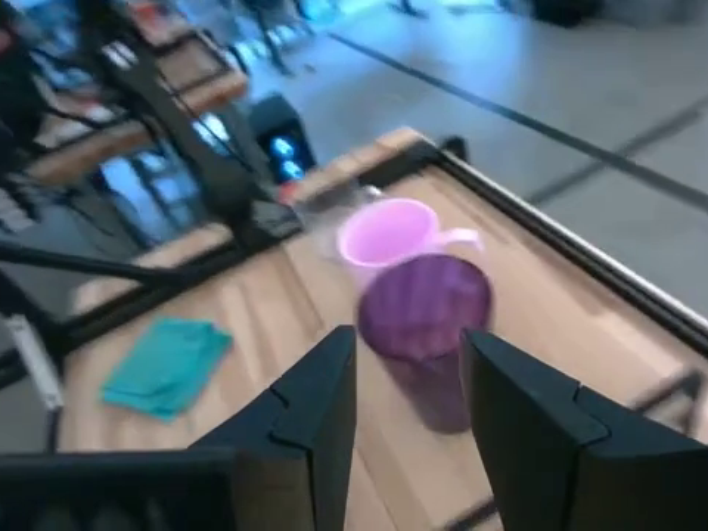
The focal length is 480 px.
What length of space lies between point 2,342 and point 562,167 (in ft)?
9.682

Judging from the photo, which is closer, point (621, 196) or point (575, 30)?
point (621, 196)

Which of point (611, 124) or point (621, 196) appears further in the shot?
point (611, 124)

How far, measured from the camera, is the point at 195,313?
0.801 m

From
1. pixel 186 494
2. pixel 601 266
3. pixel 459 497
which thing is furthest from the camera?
pixel 601 266

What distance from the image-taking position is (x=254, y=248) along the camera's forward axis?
0.866m

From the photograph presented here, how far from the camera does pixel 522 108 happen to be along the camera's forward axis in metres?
2.679

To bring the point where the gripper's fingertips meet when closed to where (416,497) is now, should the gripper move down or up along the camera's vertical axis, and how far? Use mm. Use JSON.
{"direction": "down", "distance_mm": 212}

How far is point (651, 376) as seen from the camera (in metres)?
0.483

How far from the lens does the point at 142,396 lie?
2.223 ft

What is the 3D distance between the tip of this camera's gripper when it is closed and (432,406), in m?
0.233

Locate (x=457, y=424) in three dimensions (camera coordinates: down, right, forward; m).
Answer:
(0.114, 0.075, 0.342)

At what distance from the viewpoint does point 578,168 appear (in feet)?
7.018

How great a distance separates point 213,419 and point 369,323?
1.317ft

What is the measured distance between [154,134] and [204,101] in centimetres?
20.9

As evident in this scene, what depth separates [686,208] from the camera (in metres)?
1.765

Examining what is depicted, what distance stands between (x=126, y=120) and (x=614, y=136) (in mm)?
2104

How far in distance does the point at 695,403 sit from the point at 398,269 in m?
0.225

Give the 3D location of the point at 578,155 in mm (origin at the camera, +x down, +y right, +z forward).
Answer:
(-518, 1060, 2211)

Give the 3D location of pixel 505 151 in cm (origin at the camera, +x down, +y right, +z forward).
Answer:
(-58.5, 77.5, 242.7)

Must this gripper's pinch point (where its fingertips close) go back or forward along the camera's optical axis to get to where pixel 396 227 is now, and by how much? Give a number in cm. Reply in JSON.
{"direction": "forward", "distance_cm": 33.2}

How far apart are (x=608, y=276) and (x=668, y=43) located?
2924 mm

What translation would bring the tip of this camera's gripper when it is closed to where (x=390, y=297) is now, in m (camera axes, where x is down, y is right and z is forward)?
(0.003, 0.009, 0.216)

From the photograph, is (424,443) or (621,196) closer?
(424,443)

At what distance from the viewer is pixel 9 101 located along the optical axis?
1.743 m

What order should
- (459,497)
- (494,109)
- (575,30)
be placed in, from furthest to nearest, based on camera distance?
(575,30), (494,109), (459,497)

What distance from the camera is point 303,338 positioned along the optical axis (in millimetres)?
685
